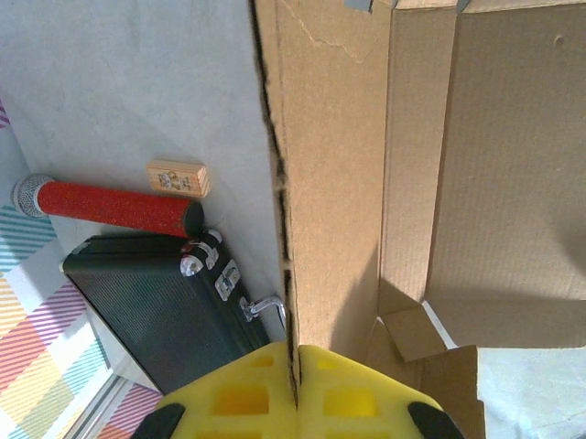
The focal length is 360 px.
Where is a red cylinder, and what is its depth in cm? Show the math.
Position in the image: (111, 207)
Edges: (105, 223), (110, 188)
Size in the image = √((110 − 105)² + (223 − 188)²) = 35 px
Real size ≈ 3.8 cm
Depth = focal length × real size ÷ size in the image = 360 × 3.8 ÷ 35 = 39.1 cm
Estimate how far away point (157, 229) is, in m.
0.363
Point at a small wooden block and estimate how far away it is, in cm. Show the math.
Position in the image: (179, 176)
Edges: (148, 175), (207, 181)
Size in the image = √((207 − 148)² + (181 − 175)²) = 59 px
Real size ≈ 6.1 cm
Depth = focal length × real size ÷ size in the image = 360 × 6.1 ÷ 59 = 37.2 cm
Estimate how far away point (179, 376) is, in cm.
49.5
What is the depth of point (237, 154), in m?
0.325
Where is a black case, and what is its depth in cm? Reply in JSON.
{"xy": [156, 306], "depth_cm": 39.9}
